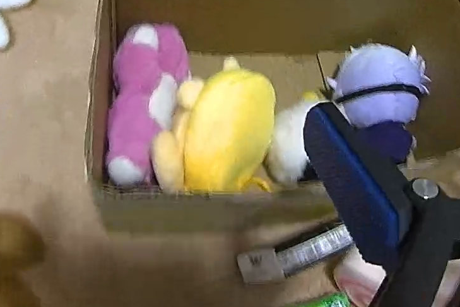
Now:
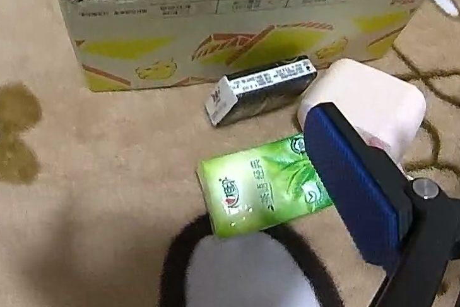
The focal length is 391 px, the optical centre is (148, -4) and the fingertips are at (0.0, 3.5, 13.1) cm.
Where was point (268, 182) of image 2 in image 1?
out of view
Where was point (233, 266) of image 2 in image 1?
out of view
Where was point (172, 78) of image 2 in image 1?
[202, 228]
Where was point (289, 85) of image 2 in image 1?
[335, 253]
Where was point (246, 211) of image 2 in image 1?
out of view
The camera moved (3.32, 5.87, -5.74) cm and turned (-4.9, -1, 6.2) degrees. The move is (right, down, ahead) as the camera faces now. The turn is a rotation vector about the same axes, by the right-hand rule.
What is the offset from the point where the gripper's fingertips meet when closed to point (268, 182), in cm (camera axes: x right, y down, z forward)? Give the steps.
Match in image 1: out of view, so can't triangulate
Estimated depth ≈ 20.4 cm
Right of the camera ≈ 7.1 cm
Down from the camera ≈ 11.0 cm
From the fingertips = (right, down, depth) - fingertips = (7.1, 11.0, 20.4) - (0.0, 3.5, 13.1) = (7.1, 7.5, 7.3) cm
Is that point where the fingertips would close? no
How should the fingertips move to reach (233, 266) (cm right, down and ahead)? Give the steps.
Match in image 1: out of view, so can't triangulate
Estimated depth ≈ 19.9 cm
Right of the camera ≈ 5.4 cm
Down from the camera ≈ 17.0 cm
From the fingertips = (right, down, depth) - fingertips = (5.4, 17.0, 19.9) - (0.0, 3.5, 13.1) = (5.4, 13.5, 6.8) cm
Is that point where the fingertips would close? no
